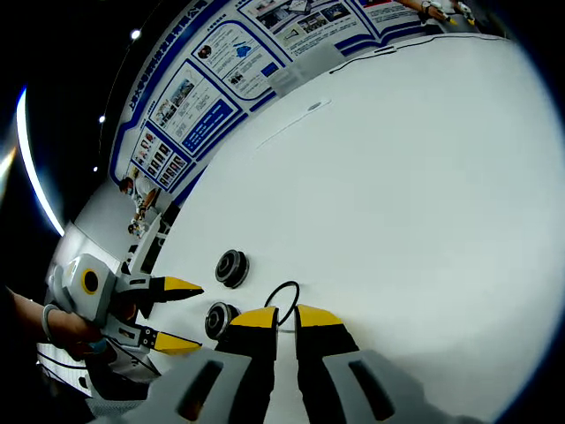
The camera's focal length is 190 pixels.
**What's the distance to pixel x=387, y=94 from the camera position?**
~0.236 m

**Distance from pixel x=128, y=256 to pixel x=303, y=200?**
~3.631 m

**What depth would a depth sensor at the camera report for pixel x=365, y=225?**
~0.139 m

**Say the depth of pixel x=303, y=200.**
~0.212 m

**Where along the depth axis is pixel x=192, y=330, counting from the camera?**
~0.195 m

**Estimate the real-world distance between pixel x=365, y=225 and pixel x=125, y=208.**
~4.742 m

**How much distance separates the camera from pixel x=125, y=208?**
~3.091 m

